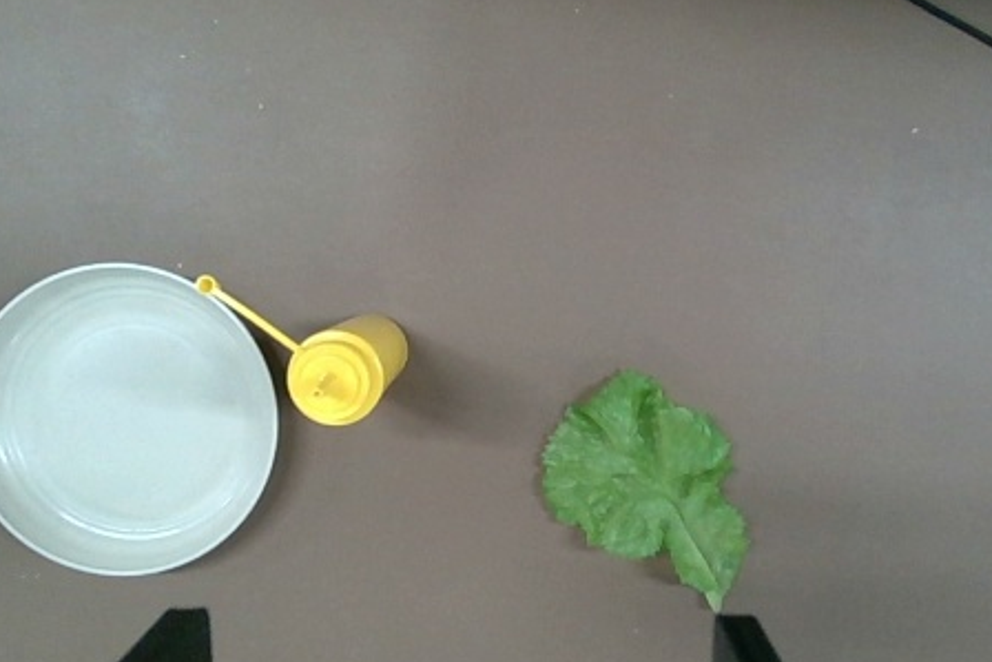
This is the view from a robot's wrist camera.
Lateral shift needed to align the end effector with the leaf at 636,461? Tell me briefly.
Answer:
Something like 0.088 m right.
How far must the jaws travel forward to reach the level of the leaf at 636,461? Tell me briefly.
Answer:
0.395 m forward.
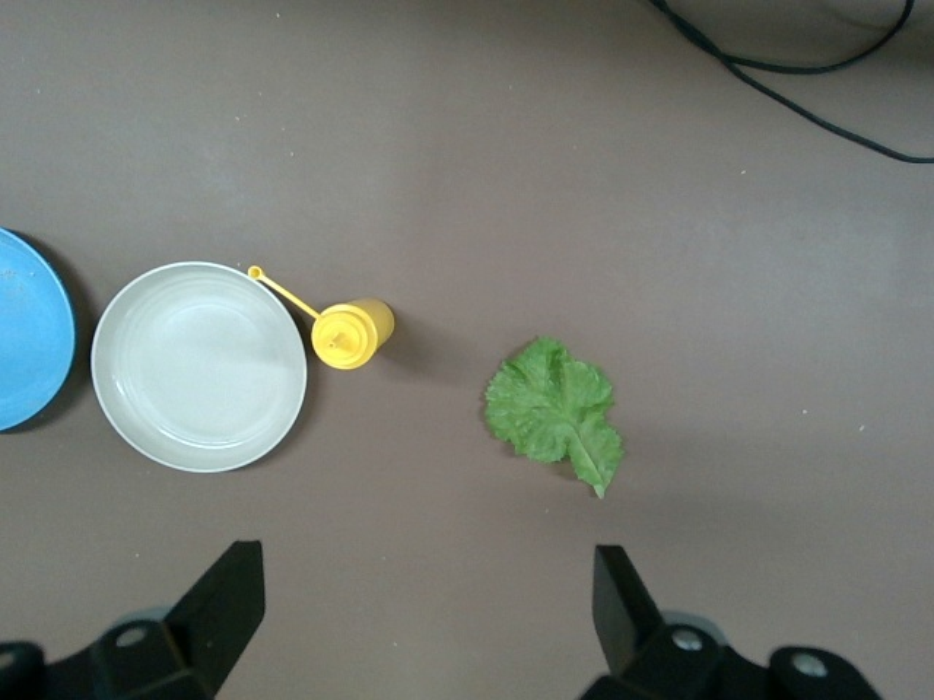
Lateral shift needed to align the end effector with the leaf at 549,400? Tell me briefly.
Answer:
Something like 0.092 m right.
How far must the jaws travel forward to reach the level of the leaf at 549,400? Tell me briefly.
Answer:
0.388 m forward.
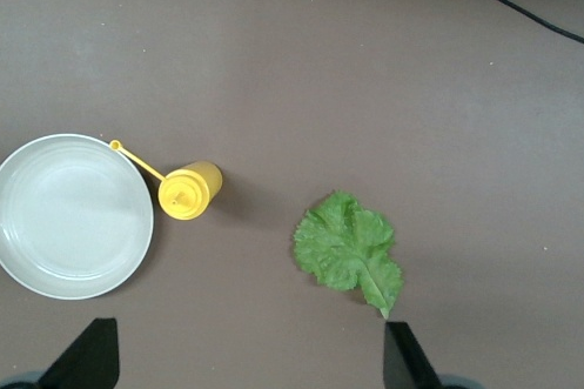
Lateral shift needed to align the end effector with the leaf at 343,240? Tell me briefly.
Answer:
Something like 0.088 m right.
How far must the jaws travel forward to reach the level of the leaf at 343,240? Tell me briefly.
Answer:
0.395 m forward.
